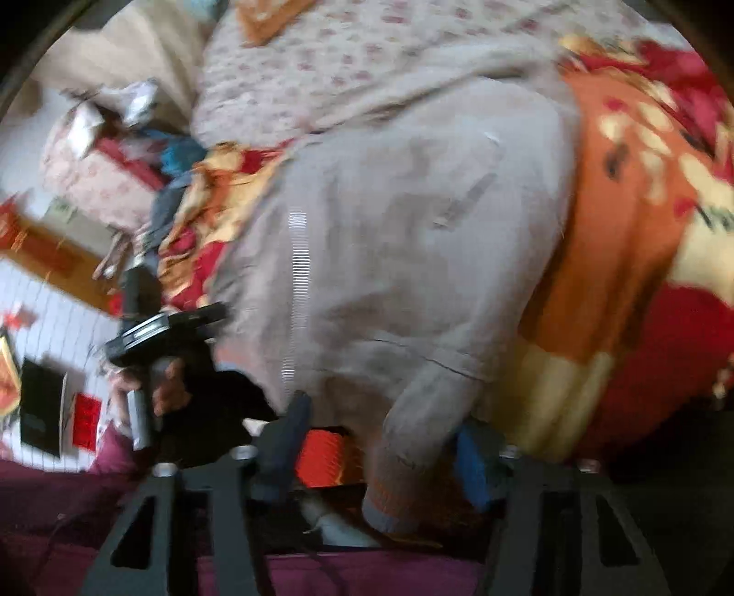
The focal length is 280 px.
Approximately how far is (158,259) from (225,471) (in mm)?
824

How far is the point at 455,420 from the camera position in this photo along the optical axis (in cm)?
10.4

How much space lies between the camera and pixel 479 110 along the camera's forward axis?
0.17 metres

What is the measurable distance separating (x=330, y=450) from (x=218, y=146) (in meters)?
0.97

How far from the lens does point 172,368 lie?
0.28 m

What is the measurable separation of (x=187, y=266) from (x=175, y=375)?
0.46m

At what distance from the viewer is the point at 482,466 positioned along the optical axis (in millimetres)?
74

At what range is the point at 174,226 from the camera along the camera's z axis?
2.007 feet

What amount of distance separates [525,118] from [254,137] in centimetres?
81.3

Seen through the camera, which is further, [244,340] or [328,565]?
[244,340]

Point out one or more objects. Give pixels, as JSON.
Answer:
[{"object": "jacket", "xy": [413, 256]}, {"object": "tiled floor", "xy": [55, 321]}]

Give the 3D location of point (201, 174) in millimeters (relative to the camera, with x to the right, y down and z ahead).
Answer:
(-494, -440, 644)

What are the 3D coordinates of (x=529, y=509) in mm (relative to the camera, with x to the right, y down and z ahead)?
(41, 47, 52)

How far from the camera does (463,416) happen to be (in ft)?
0.34

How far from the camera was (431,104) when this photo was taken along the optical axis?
20.9 centimetres

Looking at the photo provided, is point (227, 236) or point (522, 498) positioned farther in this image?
point (227, 236)

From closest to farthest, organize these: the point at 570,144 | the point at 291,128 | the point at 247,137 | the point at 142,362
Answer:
1. the point at 570,144
2. the point at 142,362
3. the point at 291,128
4. the point at 247,137

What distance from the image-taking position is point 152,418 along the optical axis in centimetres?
25.2
